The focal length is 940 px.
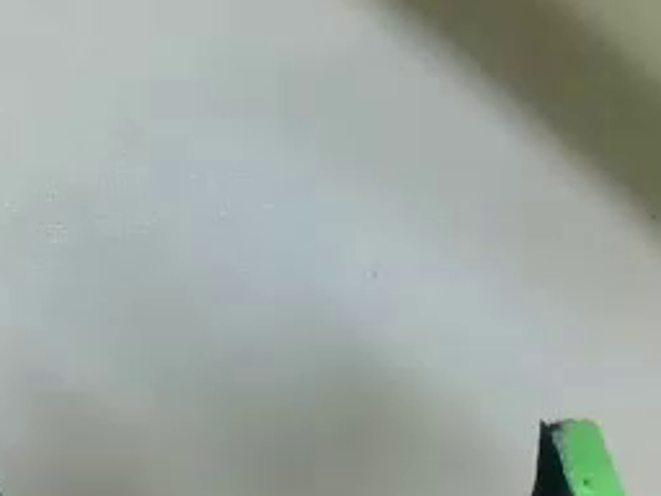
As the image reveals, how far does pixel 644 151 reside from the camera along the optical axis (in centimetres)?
26.9

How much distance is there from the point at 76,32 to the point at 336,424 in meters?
0.126

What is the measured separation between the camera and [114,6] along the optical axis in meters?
0.238

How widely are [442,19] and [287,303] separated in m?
0.091

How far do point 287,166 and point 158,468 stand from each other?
0.286ft

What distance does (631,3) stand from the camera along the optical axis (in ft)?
0.886

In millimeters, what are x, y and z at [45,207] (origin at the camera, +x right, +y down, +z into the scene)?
(-74, -10, 233)

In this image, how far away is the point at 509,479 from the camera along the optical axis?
0.258 m

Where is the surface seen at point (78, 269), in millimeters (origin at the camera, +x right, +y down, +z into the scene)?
(-65, 6, 235)

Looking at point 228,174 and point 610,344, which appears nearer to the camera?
point 228,174

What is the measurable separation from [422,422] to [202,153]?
0.094 meters

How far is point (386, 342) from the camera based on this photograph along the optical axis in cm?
25.1

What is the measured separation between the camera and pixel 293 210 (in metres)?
0.247

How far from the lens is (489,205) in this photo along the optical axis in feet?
0.847

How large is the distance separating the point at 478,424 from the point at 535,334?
3.0 centimetres

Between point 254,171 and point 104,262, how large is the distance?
4.6 centimetres

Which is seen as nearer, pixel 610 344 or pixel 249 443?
pixel 249 443

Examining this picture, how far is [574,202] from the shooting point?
0.264 m

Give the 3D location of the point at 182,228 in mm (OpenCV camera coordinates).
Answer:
(-39, -5, 241)

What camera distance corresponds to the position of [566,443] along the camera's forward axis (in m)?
0.127
